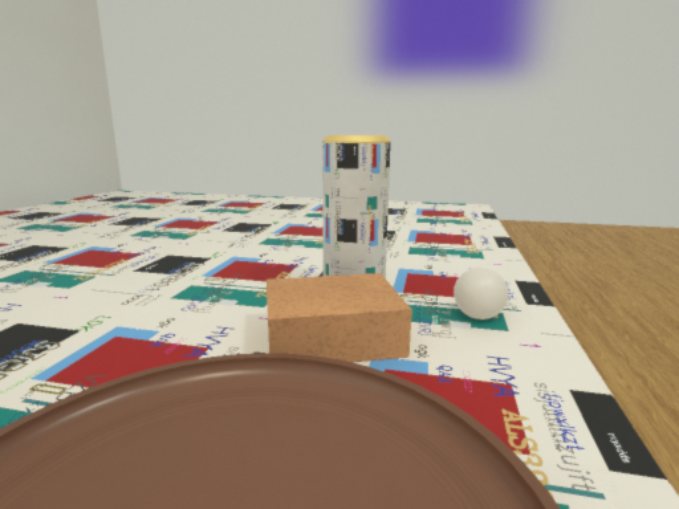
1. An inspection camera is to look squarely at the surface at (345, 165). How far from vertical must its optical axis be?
approximately 90 degrees
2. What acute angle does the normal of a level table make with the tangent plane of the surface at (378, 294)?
approximately 90 degrees
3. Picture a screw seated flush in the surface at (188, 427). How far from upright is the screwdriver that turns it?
approximately 0 degrees
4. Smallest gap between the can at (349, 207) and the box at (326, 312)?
approximately 1.3 cm
